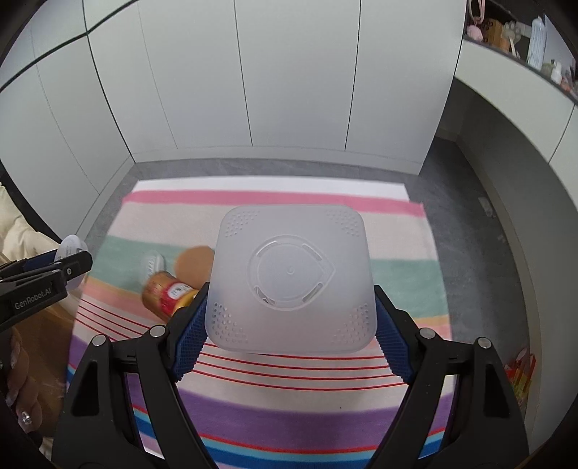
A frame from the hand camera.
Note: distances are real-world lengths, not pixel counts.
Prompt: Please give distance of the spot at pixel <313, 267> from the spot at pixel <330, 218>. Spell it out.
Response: three centimetres

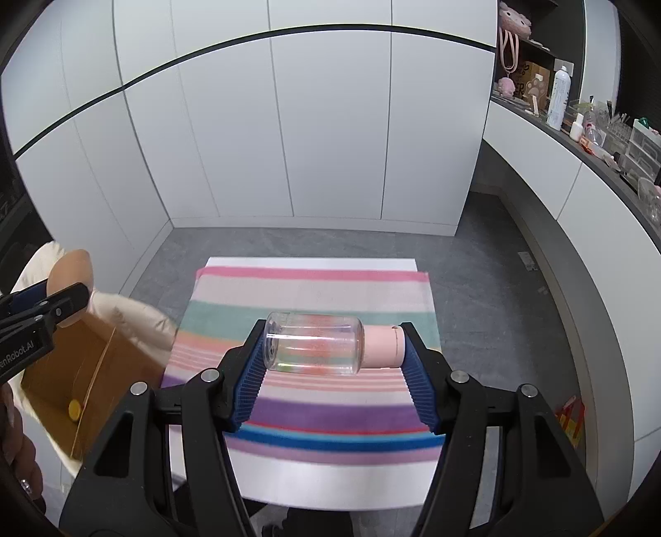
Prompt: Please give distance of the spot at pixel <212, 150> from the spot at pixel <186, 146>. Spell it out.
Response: seventeen centimetres

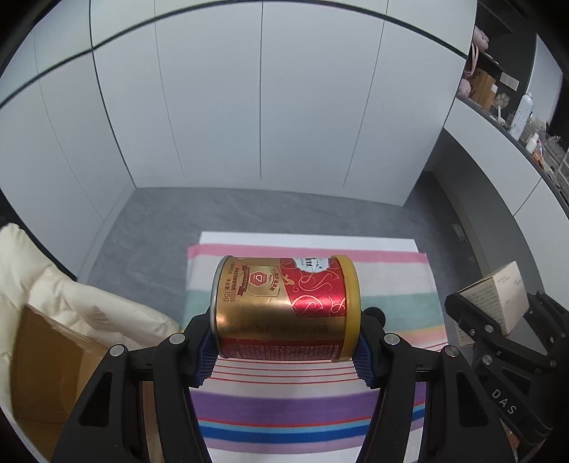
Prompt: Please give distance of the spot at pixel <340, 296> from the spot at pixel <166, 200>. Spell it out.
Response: one hundred thirty-four centimetres

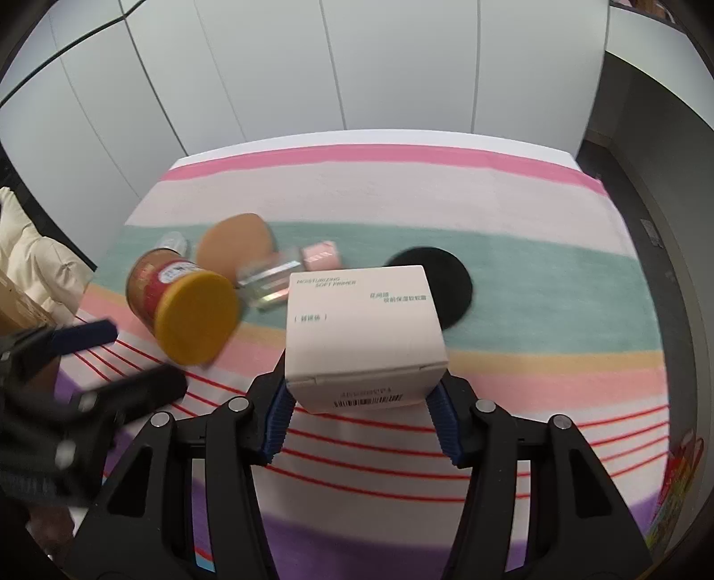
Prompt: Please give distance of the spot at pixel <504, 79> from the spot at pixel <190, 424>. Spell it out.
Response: one hundred one centimetres

